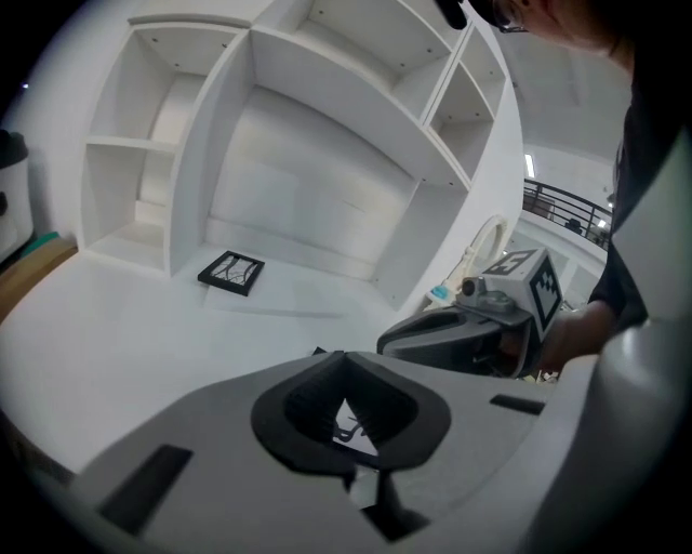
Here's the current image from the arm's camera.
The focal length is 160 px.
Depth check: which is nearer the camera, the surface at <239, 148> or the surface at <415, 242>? the surface at <239, 148>
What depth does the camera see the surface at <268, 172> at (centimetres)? 43.1 cm
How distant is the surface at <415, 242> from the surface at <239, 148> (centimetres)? 68.3 cm
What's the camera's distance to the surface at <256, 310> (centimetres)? 30.3 cm
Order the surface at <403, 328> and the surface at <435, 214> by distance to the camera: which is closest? the surface at <403, 328>
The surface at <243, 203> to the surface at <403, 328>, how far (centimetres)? 55.2 cm
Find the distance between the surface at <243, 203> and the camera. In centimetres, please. 44.5 cm
